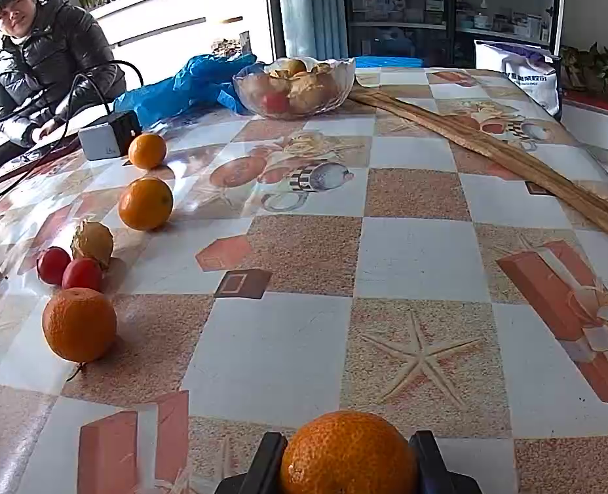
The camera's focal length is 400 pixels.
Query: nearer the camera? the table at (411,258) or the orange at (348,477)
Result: It's the orange.
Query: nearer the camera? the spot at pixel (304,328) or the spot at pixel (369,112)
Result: It's the spot at pixel (304,328).
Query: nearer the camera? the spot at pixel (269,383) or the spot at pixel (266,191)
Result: It's the spot at pixel (269,383).
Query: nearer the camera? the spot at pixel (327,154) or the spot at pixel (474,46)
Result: It's the spot at pixel (327,154).
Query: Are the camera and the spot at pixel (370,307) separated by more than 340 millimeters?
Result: no
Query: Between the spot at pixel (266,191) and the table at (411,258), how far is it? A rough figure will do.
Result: That's roughly 113 millimeters.
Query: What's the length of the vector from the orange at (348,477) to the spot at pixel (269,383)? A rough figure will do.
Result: 66 millimeters or so.
